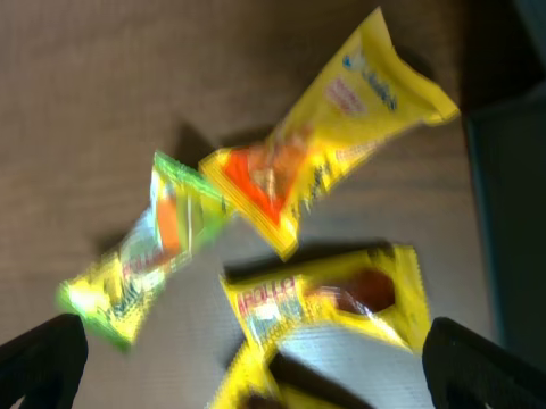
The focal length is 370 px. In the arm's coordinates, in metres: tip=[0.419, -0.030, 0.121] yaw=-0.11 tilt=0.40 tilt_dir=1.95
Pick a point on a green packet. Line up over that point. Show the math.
Green packet: pixel (110, 294)
Going straight down, the gripper lands at: (287, 251)
Gap right in the image ≈ -0.100 m
Gap up in the image ≈ -0.030 m
Image right, in the arm's axes = (cos(yaw), sin(yaw)) = (cos(-0.11), sin(-0.11)) = (0.994, -0.110)
Image up, in the arm's axes = (-sin(yaw), cos(yaw)) = (0.110, 0.994)
Move = gap right · image right + gap up · image up = -0.100 · (0.994, -0.110) + (-0.030) · (0.110, 0.994) = (-0.103, -0.019) m
New position = tip + move = (0.419, -0.030) + (-0.103, -0.019) = (0.316, -0.049) m
Distance to move = √((-0.103)² + (-0.019)²) = 0.105 m
Lined up before moving (within 0.02 m)? 0.105 ≥ 0.02, so no
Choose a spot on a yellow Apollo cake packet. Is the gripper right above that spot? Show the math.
Yellow Apollo cake packet: pixel (369, 98)
Going straight down, the gripper lands at: (287, 251)
Gap right in the image ≈ 0.037 m
Gap up in the image ≈ 0.076 m
Image right, in the arm's axes = (cos(yaw), sin(yaw)) = (cos(-0.11), sin(-0.11)) = (0.994, -0.110)
Image up, in the arm's axes = (-sin(yaw), cos(yaw)) = (0.110, 0.994)
Move = gap right · image right + gap up · image up = 0.037 · (0.994, -0.110) + 0.076 · (0.110, 0.994) = (0.045, 0.071) m
New position = tip + move = (0.419, -0.030) + (0.045, 0.071) = (0.464, 0.041) m
Distance to move = √(0.045² + 0.071²) = 0.084 m
Lined up (within 0.02 m)? 0.084 ≥ 0.02, so no
